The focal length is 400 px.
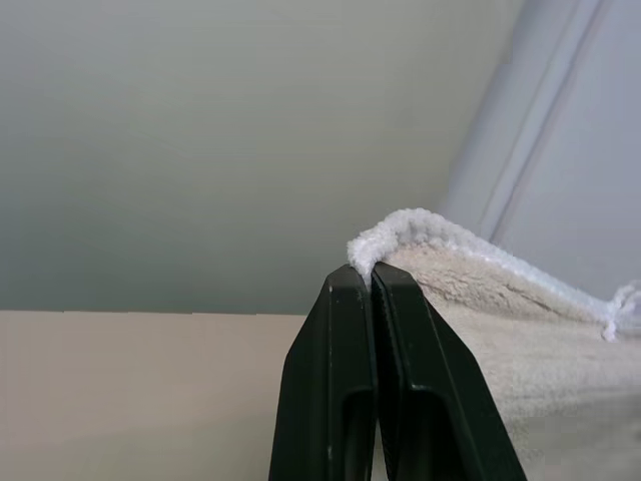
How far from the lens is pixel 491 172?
0.850 meters

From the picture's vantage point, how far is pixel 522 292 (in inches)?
4.64

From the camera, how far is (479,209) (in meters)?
0.876

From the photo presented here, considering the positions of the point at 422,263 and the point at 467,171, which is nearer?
the point at 422,263

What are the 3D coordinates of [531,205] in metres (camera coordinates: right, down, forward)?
(0.434, -0.074, 0.811)

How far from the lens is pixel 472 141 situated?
0.869m

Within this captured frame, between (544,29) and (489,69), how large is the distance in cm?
11.7

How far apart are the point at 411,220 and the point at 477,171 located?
84.3cm

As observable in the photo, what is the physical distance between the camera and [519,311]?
0.119 metres

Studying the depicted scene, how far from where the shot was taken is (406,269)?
0.357 ft

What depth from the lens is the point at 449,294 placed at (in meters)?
0.112

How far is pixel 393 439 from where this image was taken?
0.066 meters

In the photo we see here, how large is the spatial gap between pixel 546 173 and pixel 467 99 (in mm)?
221

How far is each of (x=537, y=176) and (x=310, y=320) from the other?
2.829ft

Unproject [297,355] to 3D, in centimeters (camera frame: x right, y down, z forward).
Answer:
(-0.4, 1.9, 6.8)

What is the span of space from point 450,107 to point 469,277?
0.787m

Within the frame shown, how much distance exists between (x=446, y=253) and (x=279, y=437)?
0.238 ft

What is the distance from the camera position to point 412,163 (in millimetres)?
833

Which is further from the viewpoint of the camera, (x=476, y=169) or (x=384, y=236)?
(x=476, y=169)

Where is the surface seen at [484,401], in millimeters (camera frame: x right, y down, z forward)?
(26, 25, 62)
